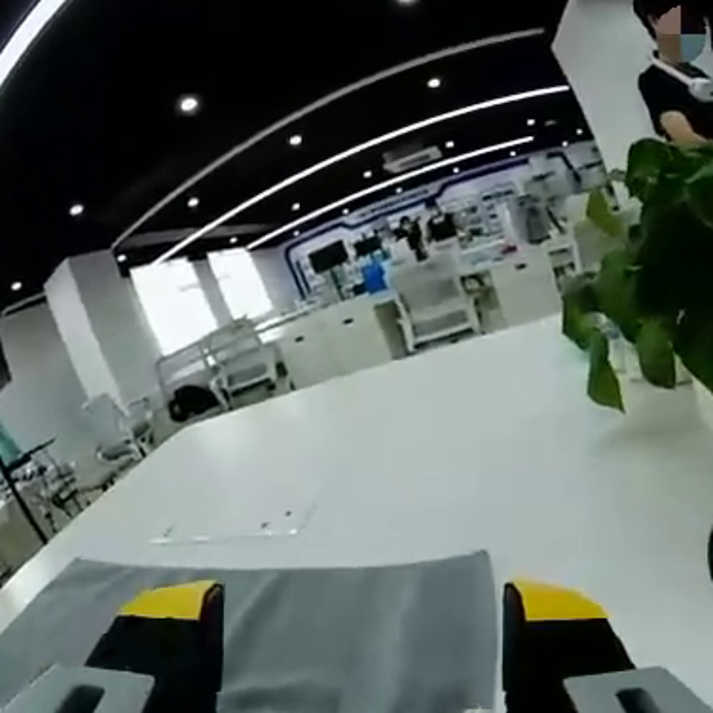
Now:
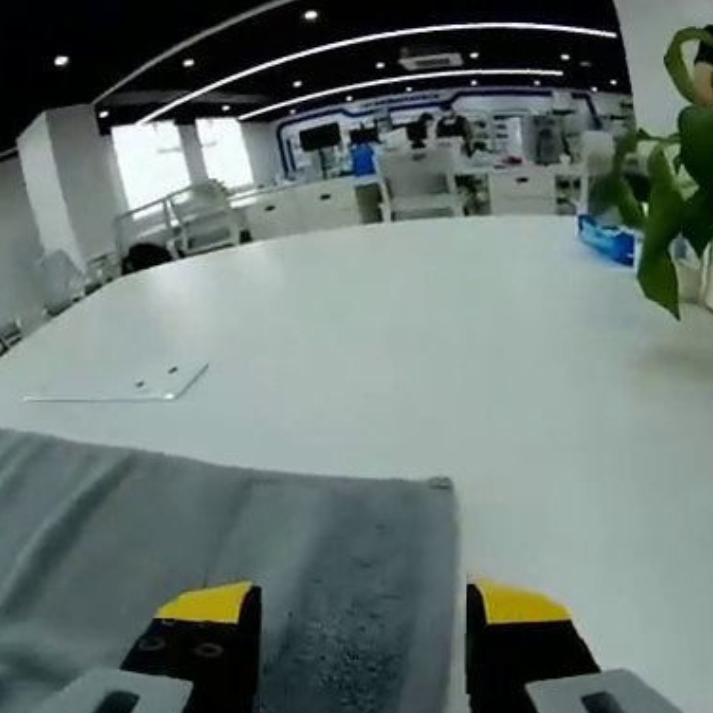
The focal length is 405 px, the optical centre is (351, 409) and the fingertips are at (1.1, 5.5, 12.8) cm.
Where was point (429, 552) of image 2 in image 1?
[479, 602]
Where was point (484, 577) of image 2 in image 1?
[521, 577]
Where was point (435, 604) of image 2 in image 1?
[484, 639]
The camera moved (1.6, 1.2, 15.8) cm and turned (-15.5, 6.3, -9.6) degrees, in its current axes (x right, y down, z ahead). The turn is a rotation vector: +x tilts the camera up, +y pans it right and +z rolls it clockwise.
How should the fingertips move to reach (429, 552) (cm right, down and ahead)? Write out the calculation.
In image 1: (479, 602)
Lens distortion: too large to triangulate
Estimated depth ≈ 15.1 cm
Right of the camera ≈ 3.1 cm
Down from the camera ≈ 5.7 cm
From the fingertips = (right, down, depth) − fingertips = (3.1, 5.7, 15.1) − (1.1, 5.5, 12.8) = (2.0, 0.2, 2.3) cm
Between the fingers? no
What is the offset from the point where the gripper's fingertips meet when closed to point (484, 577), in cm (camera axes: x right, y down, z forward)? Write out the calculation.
In image 1: (521, 577)
Lens distortion: too large to triangulate
Estimated depth ≈ 13.7 cm
Right of the camera ≈ 5.0 cm
Down from the camera ≈ 6.4 cm
From the fingertips = (right, down, depth) − fingertips = (5.0, 6.4, 13.7) − (1.1, 5.5, 12.8) = (3.9, 0.9, 0.9) cm
Between the fingers? maybe
